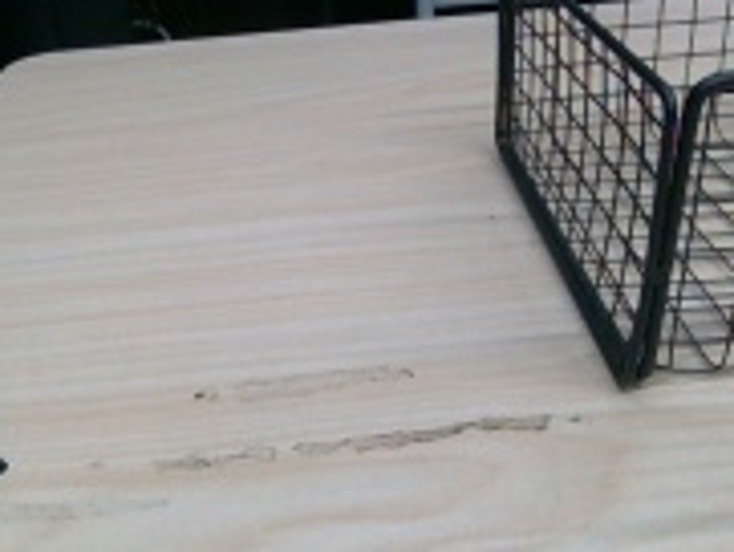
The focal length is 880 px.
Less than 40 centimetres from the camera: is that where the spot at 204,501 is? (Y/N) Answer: Y
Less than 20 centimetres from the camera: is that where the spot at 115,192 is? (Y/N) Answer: N
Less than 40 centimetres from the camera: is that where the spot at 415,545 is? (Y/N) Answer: Y
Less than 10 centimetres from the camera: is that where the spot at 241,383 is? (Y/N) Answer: N
